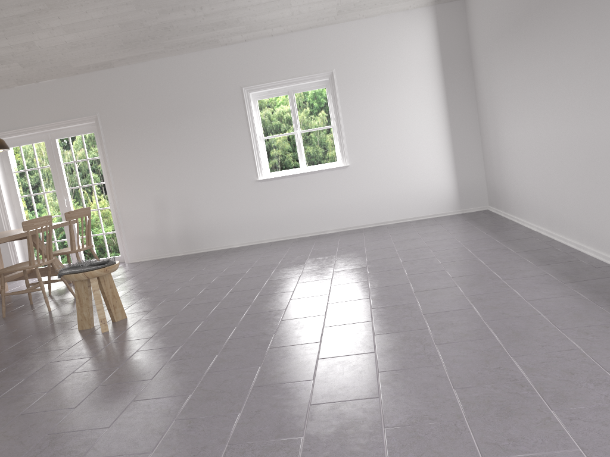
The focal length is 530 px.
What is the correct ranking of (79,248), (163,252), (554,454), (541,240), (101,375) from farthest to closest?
(163,252) → (79,248) → (541,240) → (101,375) → (554,454)

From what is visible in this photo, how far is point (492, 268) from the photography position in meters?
3.97

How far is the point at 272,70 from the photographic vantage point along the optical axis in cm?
685

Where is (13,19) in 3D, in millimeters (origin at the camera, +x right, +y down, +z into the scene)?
(-3442, -2477, 6248)

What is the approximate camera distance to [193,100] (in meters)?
7.01

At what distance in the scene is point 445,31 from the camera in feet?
21.6

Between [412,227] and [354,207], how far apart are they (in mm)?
921

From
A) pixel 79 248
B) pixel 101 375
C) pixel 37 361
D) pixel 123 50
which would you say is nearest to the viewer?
pixel 101 375

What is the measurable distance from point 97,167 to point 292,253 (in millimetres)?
3361

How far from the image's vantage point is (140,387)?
2773 millimetres

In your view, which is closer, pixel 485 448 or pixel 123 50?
pixel 485 448

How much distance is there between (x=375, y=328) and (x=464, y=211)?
13.9 feet

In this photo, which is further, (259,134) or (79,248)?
(259,134)

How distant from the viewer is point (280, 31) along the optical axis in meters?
6.73

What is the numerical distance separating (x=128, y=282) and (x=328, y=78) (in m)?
3.56

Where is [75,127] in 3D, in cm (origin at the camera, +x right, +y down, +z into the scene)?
(-322, -142, 743)

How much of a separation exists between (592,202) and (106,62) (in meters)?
5.99

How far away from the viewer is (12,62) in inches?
268

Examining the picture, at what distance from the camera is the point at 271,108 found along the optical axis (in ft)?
23.4

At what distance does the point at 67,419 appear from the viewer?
2530mm

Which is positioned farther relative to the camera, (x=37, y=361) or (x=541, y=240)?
(x=541, y=240)

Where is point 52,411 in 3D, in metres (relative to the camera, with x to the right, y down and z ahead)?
(-1.27, 0.92, 2.65)

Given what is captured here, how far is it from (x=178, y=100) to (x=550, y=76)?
464 centimetres
